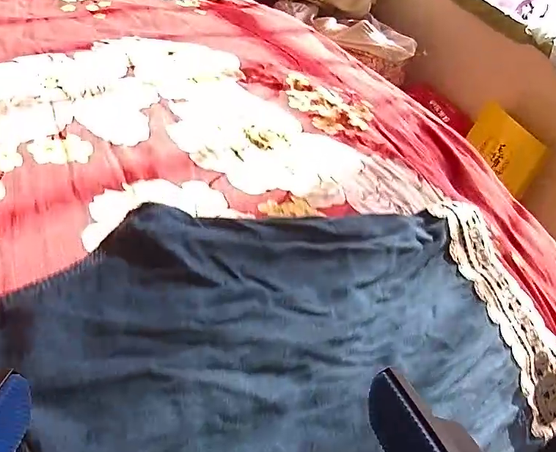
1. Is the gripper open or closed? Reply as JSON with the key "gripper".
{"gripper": "open"}
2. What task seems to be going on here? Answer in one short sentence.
A piece of dark clothing or cloth is being handled on a bed, perhaps to fold or straighten it.
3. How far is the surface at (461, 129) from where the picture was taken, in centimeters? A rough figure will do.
162
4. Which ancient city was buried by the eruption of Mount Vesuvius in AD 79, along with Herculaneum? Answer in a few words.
Pompeii
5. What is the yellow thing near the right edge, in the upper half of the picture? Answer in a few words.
A yellow box or bag
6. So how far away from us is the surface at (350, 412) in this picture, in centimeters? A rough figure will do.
21
